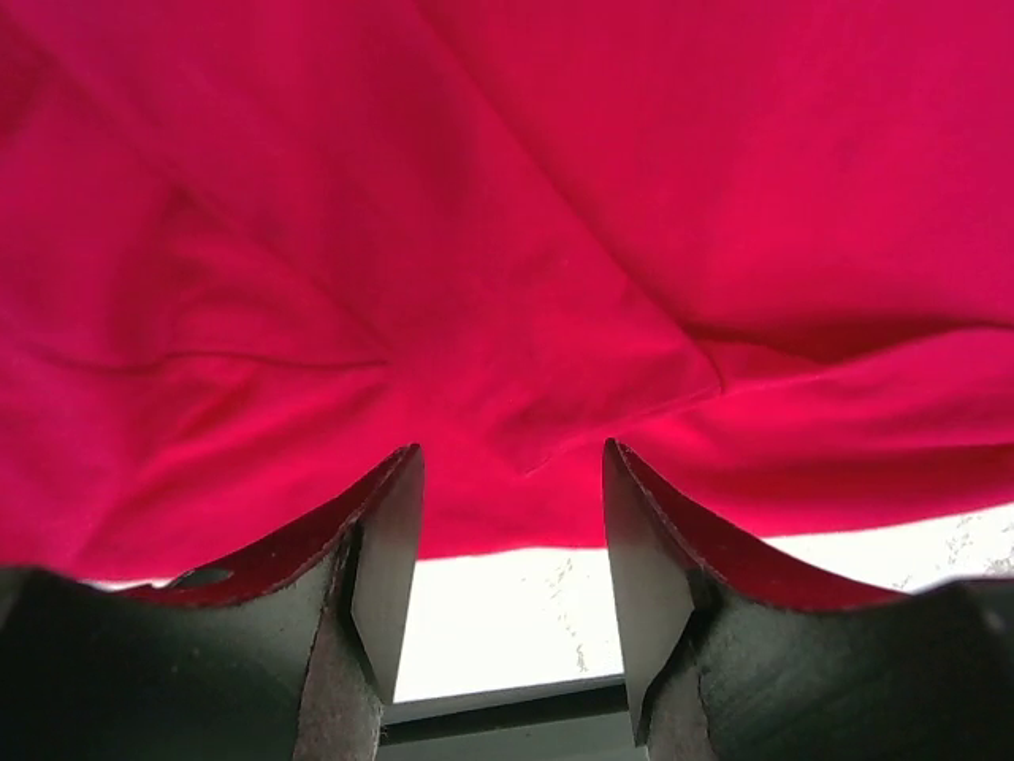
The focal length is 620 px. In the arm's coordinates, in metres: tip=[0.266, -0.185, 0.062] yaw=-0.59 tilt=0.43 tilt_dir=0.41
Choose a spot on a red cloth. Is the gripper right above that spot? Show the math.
Red cloth: pixel (314, 237)
Spot straight below the gripper: (475, 373)
Gap right in the picture ≈ -0.039 m
Gap up in the picture ≈ 0.045 m
Picture right, in the arm's axes = (cos(yaw), sin(yaw)) = (cos(-0.59), sin(-0.59)) = (0.831, -0.556)
Picture up, in the arm's axes = (-sin(yaw), cos(yaw)) = (0.556, 0.831)
Move = gap right · picture right + gap up · picture up = -0.039 · (0.831, -0.556) + 0.045 · (0.556, 0.831) = (-0.007, 0.059) m
Target = tip + move = (0.266, -0.185) + (-0.007, 0.059) = (0.259, -0.126) m
Distance to move = √((-0.007)² + 0.059²) = 0.059 m
Lined up (within 0.02 m)? 0.059 ≥ 0.02, so no
